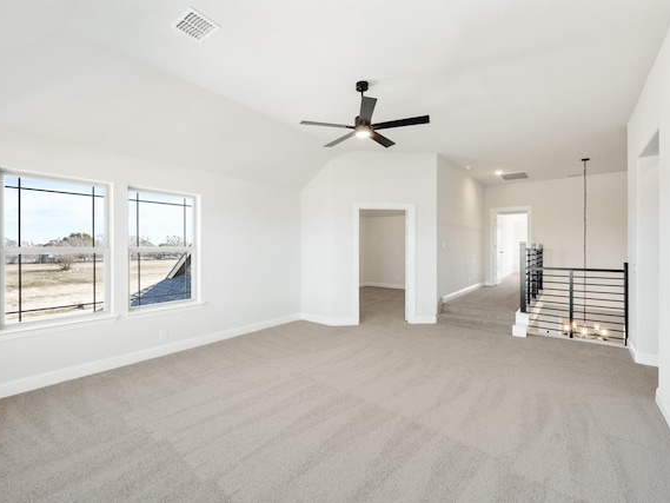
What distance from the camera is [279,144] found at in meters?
4.53

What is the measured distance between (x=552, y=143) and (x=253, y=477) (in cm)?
580

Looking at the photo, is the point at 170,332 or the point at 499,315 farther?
the point at 499,315

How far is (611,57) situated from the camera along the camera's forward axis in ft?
9.21

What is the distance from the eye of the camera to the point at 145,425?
2.42 m

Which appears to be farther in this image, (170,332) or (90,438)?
(170,332)

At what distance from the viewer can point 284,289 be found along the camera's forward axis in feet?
18.4

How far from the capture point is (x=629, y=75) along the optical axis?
3118 millimetres

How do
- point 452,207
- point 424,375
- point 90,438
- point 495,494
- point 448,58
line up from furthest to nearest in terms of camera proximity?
point 452,207, point 424,375, point 448,58, point 90,438, point 495,494

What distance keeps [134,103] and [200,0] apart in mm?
1515

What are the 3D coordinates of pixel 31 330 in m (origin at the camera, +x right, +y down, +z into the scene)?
(-2.87, 0.75, 3.00)

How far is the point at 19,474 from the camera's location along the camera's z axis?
190 cm

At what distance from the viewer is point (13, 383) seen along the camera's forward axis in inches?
115

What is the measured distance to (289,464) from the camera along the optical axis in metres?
2.00

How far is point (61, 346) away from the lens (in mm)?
3193

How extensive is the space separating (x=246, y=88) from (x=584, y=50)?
2973 millimetres

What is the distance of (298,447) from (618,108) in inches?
193

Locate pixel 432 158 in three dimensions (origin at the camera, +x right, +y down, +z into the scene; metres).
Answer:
(1.66, -1.59, 5.60)

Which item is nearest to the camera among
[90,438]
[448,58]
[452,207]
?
[90,438]

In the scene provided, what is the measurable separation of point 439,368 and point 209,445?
8.02 ft

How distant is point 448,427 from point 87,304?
152 inches

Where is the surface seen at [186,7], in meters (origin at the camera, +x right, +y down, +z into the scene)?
(-0.98, -1.60, 2.12)

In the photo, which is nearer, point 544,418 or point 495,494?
point 495,494
